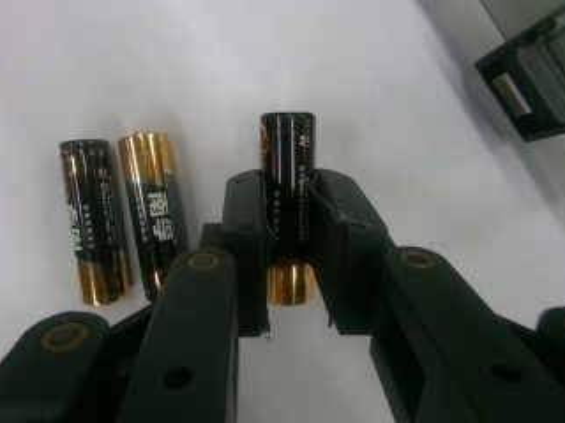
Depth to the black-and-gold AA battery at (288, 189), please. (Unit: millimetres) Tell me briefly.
In this image, the depth of the black-and-gold AA battery at (288, 189) is roughly 89 mm.
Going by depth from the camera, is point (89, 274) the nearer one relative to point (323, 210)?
no
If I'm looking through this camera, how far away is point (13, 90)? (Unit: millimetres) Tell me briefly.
Along the camera's viewing axis, point (13, 90) is 116 mm out.
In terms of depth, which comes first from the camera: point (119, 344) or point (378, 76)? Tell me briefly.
Depth-wise, of point (119, 344) and point (378, 76), the nearer is point (119, 344).
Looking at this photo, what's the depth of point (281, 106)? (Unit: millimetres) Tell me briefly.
In this image, the depth of point (281, 106) is roughly 115 mm.
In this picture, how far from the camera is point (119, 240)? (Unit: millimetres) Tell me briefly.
The distance between the lens and point (119, 240) is 114 mm.
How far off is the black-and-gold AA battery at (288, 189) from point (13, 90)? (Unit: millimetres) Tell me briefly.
The estimated distance from the black-and-gold AA battery at (288, 189) to point (13, 90) is 97 mm.
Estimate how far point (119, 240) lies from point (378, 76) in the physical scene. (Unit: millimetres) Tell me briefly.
Measured in 3D, the distance from point (378, 76) to point (119, 240) is 91 mm.
